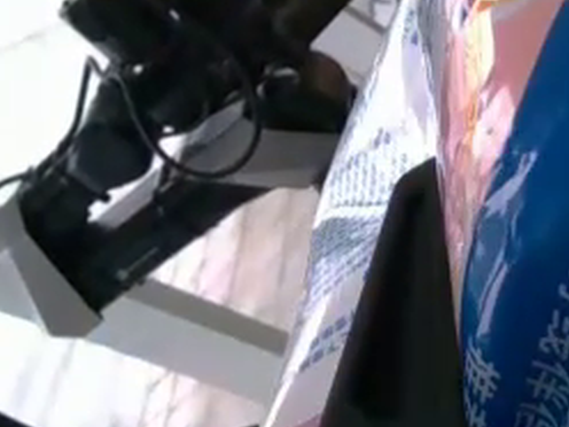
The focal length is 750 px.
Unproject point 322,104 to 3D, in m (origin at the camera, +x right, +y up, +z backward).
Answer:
(0.032, 0.085, -0.595)

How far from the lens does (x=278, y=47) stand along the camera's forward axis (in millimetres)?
578

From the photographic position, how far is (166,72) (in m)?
0.570

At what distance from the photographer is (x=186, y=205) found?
642 mm

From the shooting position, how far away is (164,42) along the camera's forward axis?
0.558 meters

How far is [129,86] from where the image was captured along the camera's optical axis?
584 millimetres

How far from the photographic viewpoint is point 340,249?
0.387 feet

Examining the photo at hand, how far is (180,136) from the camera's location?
613 mm

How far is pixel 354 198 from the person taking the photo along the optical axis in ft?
0.394

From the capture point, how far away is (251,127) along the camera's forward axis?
1.934 ft
